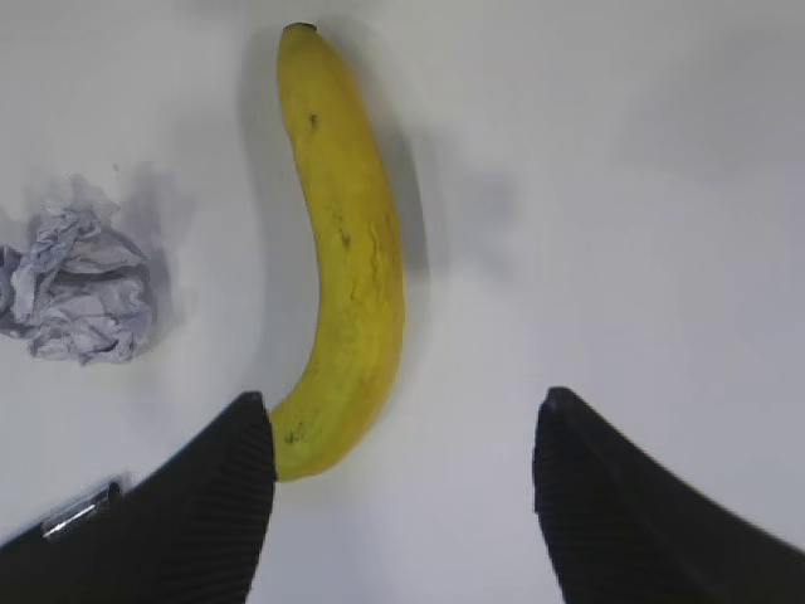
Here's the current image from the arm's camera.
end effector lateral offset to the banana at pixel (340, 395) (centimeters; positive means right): -2
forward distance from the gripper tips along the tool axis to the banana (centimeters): 10
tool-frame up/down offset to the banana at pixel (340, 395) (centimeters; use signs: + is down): 7
